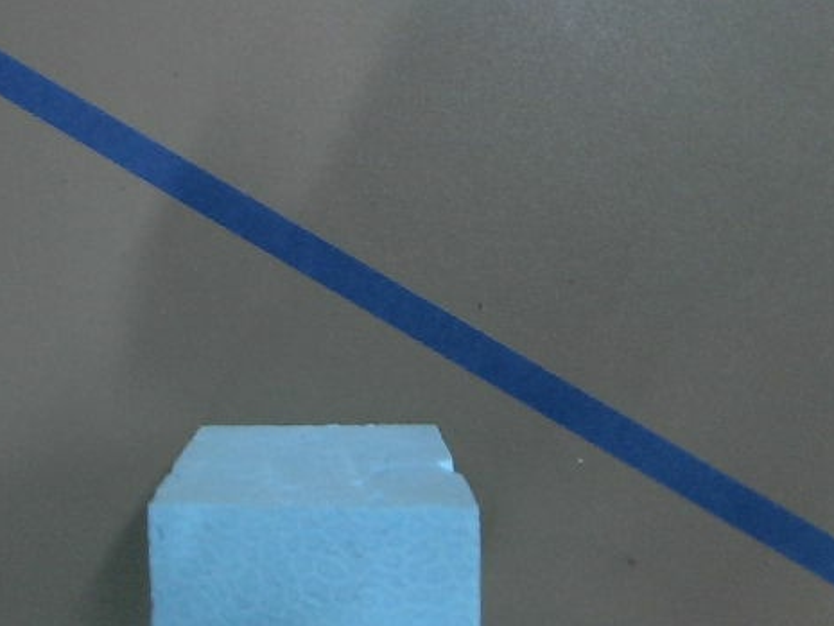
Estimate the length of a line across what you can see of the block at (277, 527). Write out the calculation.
Actual size: about 5.7 cm
Edge pixels: (149, 527), (477, 527)
Apparent size = 477 - 149 = 328 px
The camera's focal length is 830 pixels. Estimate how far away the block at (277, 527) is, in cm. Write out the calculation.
Distance from the camera = focal length * actual size / apparent size = 830 * 5.7 / 328 = 14.4 cm
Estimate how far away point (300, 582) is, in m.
0.144
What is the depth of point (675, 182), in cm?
20.0
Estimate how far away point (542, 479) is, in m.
0.199
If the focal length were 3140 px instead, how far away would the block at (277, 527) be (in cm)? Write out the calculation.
Distance from the camera = focal length * actual size / apparent size = 3140 * 5.7 / 328 = 54.6 cm
